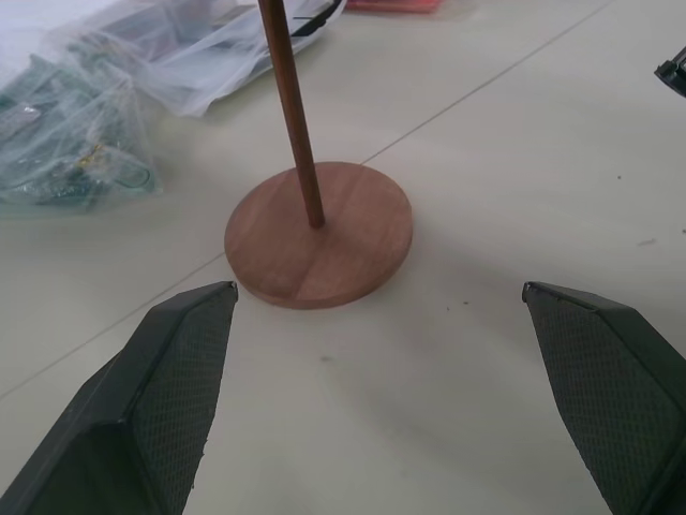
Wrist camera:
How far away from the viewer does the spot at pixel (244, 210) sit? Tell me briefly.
Close to 31.8 cm.
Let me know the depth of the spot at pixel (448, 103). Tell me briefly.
About 39.6 cm.
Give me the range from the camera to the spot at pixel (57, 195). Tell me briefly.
34.9 cm, roughly.
